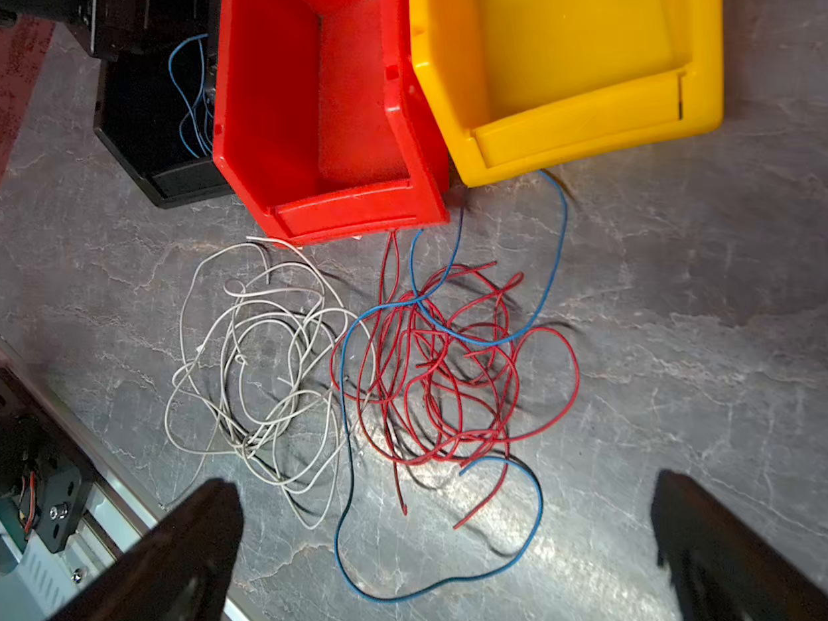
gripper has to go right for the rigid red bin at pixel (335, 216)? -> no
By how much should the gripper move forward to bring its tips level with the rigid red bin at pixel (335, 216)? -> 17.8 centimetres forward.
